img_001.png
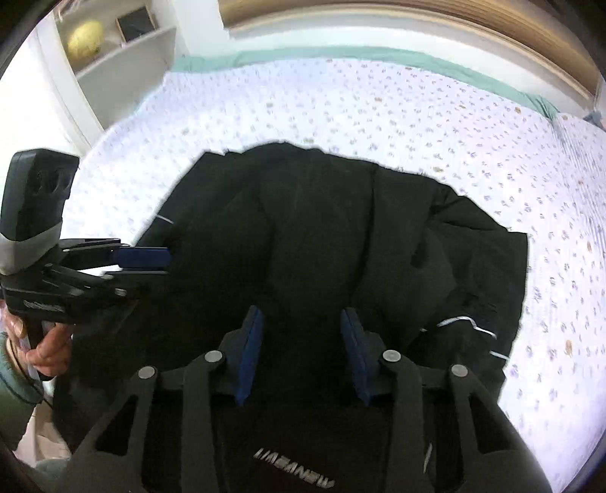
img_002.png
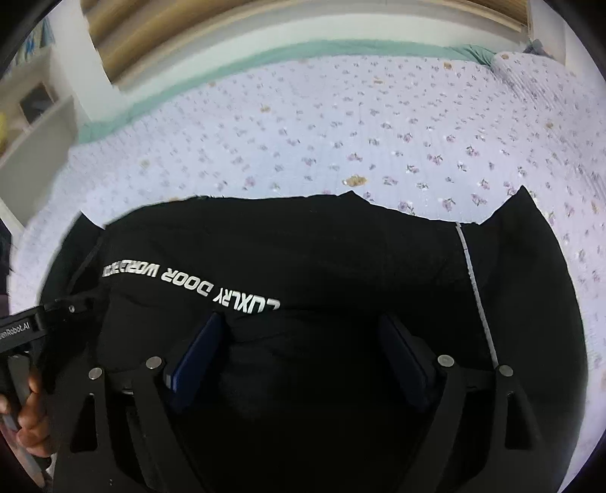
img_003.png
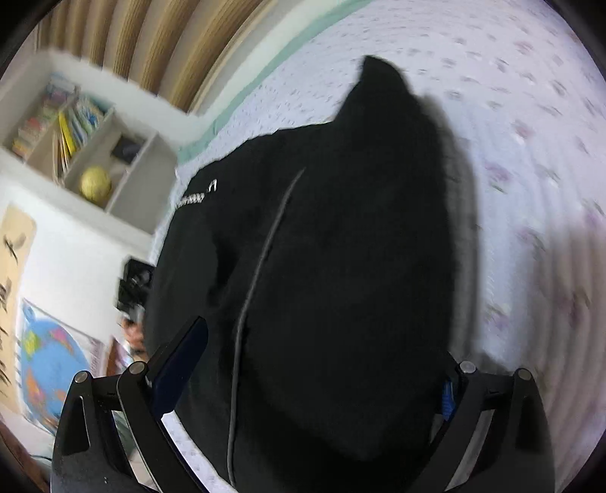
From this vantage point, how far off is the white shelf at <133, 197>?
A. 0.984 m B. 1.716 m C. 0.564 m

A.

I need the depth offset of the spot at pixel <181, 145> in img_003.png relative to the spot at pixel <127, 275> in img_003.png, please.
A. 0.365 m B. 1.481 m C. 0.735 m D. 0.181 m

C.

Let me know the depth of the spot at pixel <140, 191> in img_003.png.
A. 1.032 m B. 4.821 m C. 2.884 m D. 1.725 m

A.

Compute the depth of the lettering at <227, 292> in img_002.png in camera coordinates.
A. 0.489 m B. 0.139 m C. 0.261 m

B.

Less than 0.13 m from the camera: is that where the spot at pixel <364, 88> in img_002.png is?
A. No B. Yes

A.

